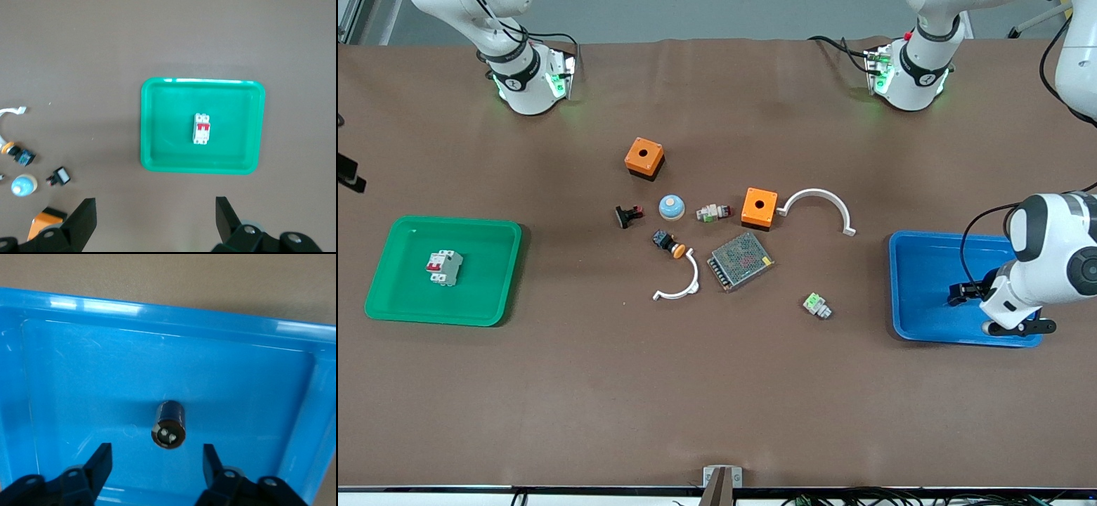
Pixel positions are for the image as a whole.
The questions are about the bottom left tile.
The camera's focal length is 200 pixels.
grip width for the capacitor at [169, 425]: 26 mm.
